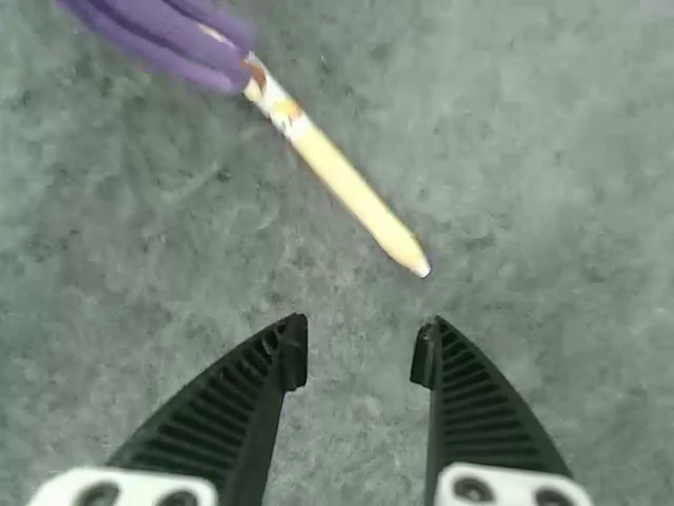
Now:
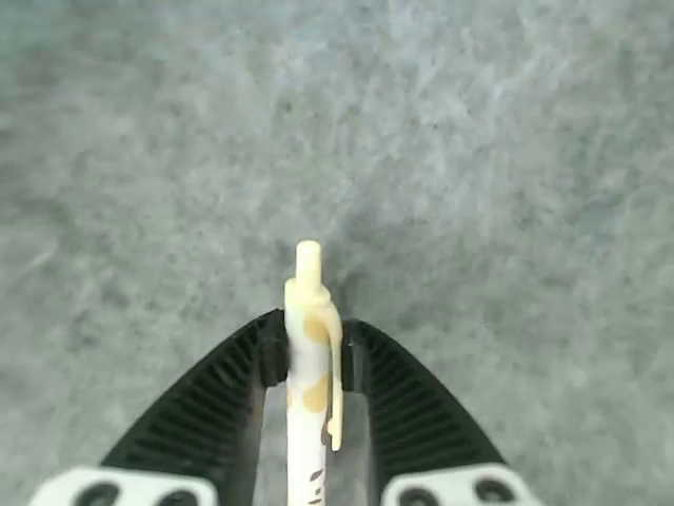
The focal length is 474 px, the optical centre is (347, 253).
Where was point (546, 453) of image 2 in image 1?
[638, 404]
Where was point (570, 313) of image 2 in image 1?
[640, 268]
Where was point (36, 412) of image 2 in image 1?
hidden
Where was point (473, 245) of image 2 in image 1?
[566, 213]
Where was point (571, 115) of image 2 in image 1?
[620, 124]
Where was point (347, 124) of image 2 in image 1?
[479, 129]
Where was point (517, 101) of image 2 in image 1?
[586, 115]
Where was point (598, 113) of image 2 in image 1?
[636, 122]
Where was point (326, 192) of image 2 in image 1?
[464, 175]
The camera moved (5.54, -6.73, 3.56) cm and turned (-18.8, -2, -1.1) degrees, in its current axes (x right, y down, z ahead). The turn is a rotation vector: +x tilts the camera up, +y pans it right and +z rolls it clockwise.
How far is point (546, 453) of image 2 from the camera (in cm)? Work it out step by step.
In image 1: (638, 404)
Lens distortion: small
Corrected for the turn = (638, 404) rotated by (18.8, 2, 1.1) degrees = (645, 251)
Parallax in y = 251 - 453 = -202 px
Pixels from centre = 251 - 253 = -2 px
Depth = (focal length * move down - pixels from centre * move ahead) / parallax = (474 * (-6.73) - (-2) * 3.56) / (-202) = (-3190.02 - (-7.12)) / (-202) = -3182.9 / (-202) = 15.8 cm
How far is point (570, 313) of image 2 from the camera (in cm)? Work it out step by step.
In image 1: (640, 268)
Lens distortion: small
Corrected for the turn = (640, 268) rotated by (18.8, 2, 1.1) degrees = (678, 113)
Parallax in y = 113 - 313 = -200 px
Pixels from centre = 113 - 253 = -140 px
Depth = (focal length * move down - pixels from centre * move ahead) / parallax = (474 * (-6.73) - (-140) * 3.56) / (-200) = (-3190.02 - (-498.4)) / (-200) = -2691.62 / (-200) = 13.5 cm
